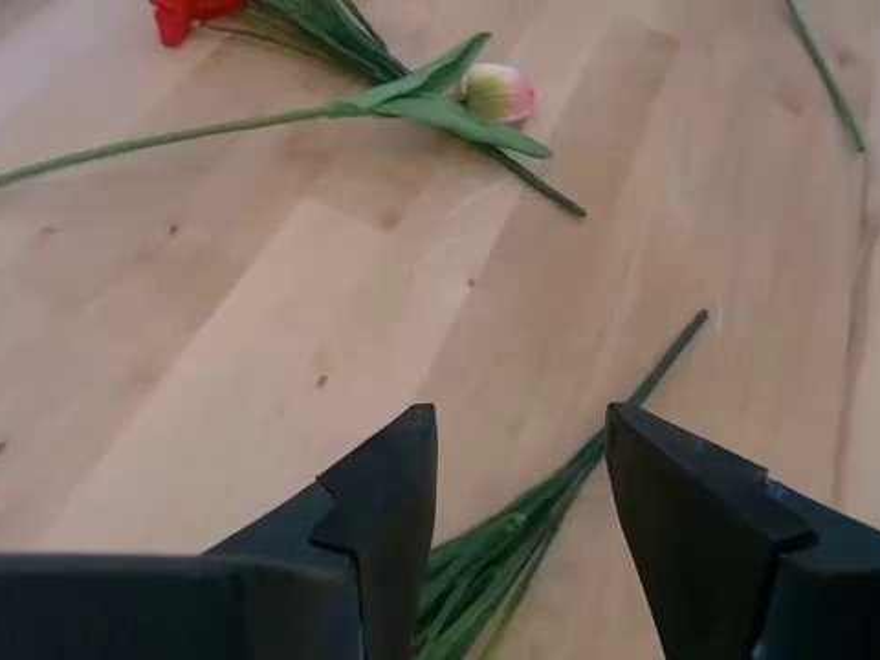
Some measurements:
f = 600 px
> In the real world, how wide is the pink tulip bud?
0.041m
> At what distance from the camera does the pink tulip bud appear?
0.313m
